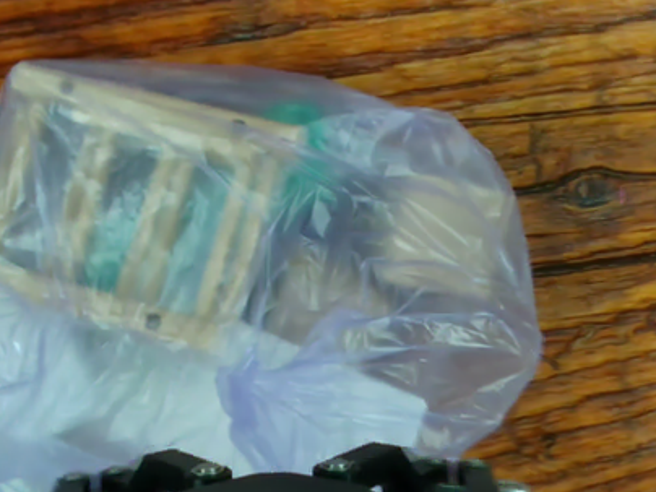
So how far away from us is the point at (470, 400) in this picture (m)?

approx. 0.366 m

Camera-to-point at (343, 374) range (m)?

approx. 0.364 m

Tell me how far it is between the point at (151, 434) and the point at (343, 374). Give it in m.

approx. 0.101 m

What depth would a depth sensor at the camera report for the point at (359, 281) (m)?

approx. 0.360 m

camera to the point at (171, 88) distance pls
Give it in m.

approx. 0.383 m

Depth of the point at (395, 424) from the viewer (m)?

approx. 0.363 m

